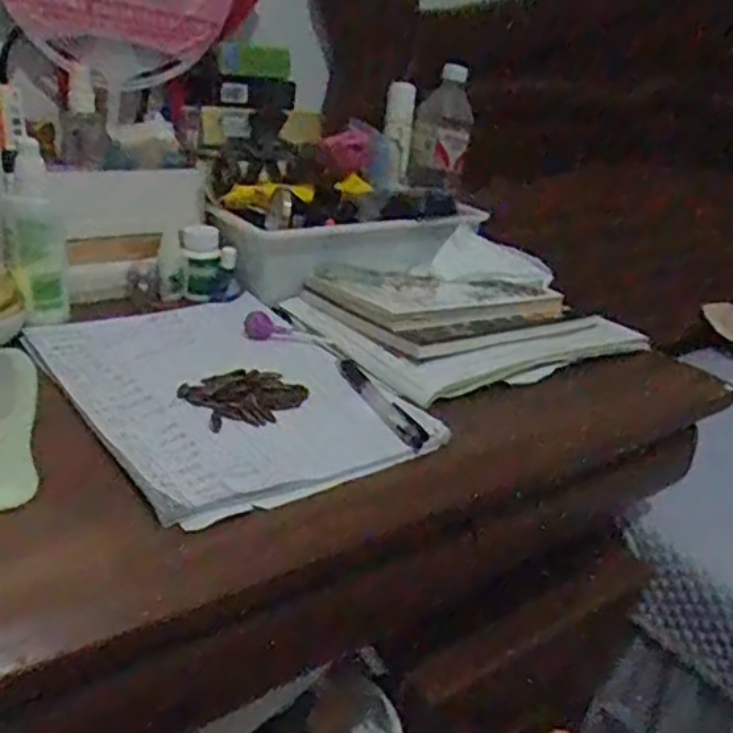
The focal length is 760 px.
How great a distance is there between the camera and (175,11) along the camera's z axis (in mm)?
762

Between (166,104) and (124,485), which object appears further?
(166,104)

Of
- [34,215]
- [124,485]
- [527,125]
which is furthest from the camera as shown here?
[527,125]

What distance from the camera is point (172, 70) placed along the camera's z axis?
0.776 meters

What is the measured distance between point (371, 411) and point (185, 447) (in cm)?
13.8

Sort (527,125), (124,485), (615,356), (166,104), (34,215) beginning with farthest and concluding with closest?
(527,125) → (166,104) → (615,356) → (34,215) → (124,485)

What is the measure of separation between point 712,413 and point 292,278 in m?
0.425

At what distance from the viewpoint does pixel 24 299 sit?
62.1 cm

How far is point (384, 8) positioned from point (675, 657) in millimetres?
796

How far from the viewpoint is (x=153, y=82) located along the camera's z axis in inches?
30.34

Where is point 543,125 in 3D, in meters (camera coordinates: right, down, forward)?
(0.192, -0.260, 0.825)

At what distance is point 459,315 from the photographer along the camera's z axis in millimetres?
662

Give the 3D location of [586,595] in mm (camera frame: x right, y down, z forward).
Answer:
(238, 248, 828)

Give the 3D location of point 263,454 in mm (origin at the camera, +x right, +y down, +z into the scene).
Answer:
(-66, 56, 489)

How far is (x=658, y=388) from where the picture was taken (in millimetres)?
738

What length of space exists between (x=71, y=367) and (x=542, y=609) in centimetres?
56.4

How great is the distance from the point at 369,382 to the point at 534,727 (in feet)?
1.650

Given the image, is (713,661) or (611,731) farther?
(611,731)

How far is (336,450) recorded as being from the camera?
1.660ft

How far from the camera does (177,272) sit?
722 mm

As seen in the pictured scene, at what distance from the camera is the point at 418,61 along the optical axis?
3.002ft

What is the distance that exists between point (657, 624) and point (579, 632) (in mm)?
82

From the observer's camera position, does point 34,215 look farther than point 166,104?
No
